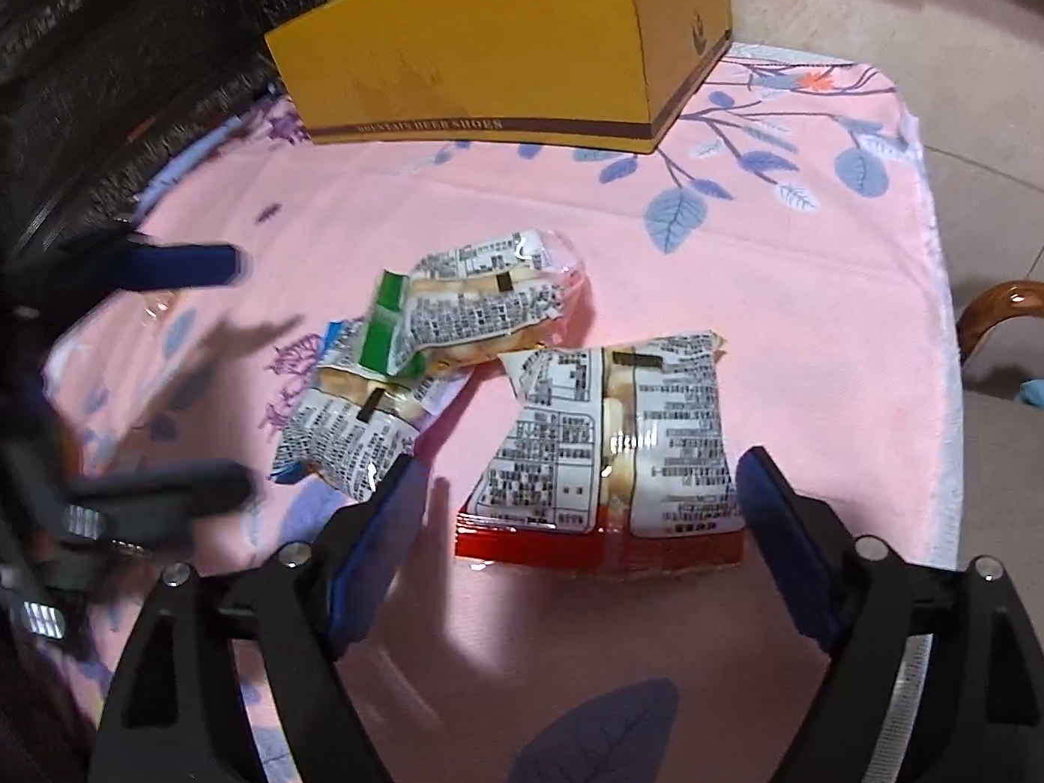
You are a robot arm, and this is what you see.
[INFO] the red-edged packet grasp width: 0.058 m
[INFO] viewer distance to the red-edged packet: 0.103 m
